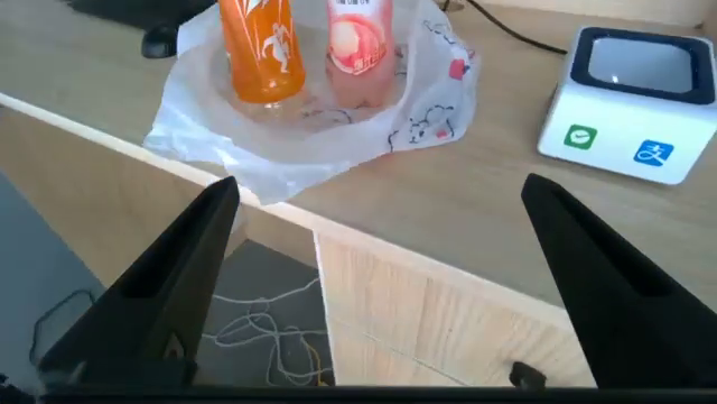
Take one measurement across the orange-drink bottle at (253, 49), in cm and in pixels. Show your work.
True size ≈ 6.0 cm
Edge pixels: (228, 54), (297, 42)
Size in pixels = √((297 - 228)² + (54 - 42)²) = 70 px
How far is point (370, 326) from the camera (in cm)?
32.7
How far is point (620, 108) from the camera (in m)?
0.245
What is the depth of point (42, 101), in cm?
40.6
